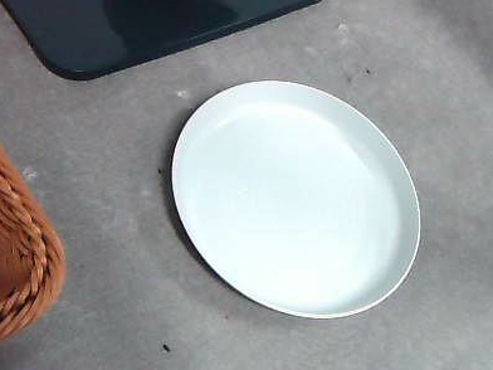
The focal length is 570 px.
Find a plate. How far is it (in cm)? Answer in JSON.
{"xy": [291, 194], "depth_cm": 41.7}
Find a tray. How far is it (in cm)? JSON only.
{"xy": [128, 19], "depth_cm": 42.1}
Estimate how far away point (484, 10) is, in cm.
59.4
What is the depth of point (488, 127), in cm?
52.8
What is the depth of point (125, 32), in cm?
41.4
